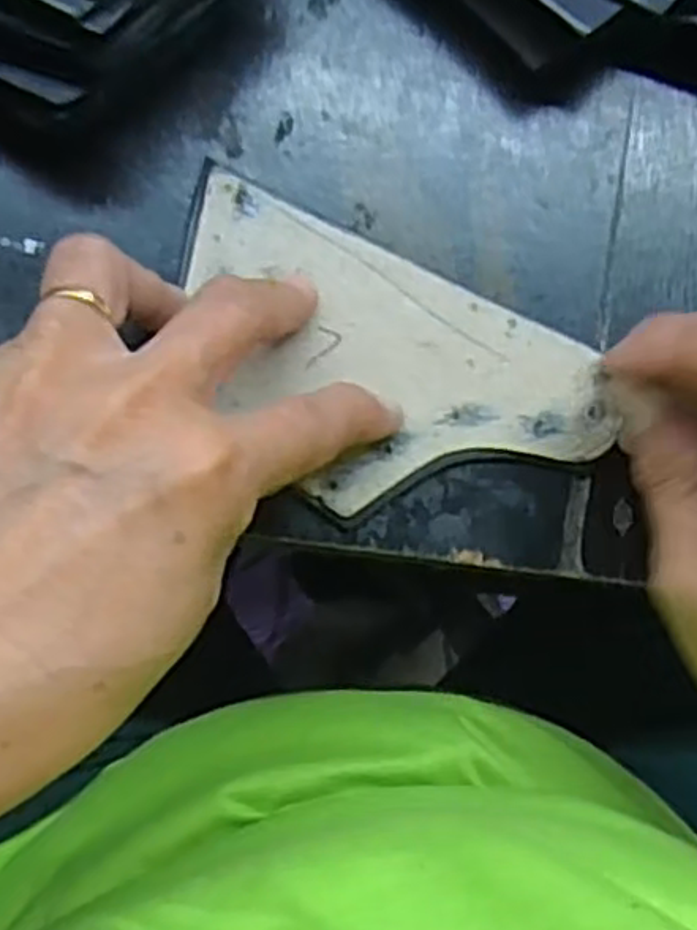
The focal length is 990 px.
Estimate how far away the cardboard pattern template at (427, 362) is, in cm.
29.5
